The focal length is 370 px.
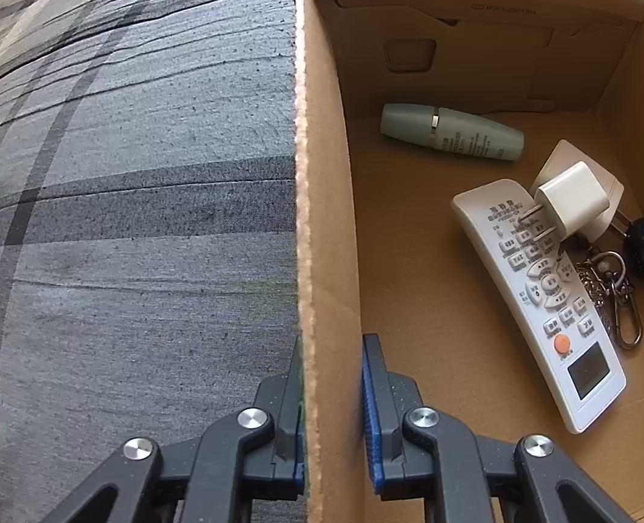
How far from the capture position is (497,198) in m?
0.17

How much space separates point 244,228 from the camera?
0.21 meters

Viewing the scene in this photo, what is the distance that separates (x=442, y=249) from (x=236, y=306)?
0.11 metres

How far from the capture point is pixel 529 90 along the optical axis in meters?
0.20

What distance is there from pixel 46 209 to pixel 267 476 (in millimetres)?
285

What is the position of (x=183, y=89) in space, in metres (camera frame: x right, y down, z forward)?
(-0.115, -0.141, 0.270)

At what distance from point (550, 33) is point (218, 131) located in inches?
9.04

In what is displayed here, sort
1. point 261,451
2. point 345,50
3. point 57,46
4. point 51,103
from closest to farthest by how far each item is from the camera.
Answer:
point 261,451
point 345,50
point 51,103
point 57,46

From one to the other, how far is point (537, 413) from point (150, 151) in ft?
0.97

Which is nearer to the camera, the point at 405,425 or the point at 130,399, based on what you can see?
the point at 405,425

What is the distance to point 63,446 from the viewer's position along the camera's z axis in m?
0.17

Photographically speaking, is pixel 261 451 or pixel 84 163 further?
pixel 84 163

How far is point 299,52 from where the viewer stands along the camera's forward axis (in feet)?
0.35

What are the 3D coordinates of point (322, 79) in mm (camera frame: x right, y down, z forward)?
(0, -66, 124)

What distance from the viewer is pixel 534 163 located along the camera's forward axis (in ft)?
0.68

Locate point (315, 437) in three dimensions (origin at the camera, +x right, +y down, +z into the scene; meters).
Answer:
(-0.002, 0.034, 0.067)

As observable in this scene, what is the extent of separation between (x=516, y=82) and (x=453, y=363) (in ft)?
0.59

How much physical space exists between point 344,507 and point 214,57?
0.33 meters

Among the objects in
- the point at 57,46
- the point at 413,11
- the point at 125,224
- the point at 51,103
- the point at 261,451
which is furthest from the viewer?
the point at 57,46

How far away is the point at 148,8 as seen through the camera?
0.35 m

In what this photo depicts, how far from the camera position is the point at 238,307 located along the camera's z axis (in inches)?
7.63

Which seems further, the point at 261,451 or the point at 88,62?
the point at 88,62

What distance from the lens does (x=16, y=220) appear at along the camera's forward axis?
24.1cm
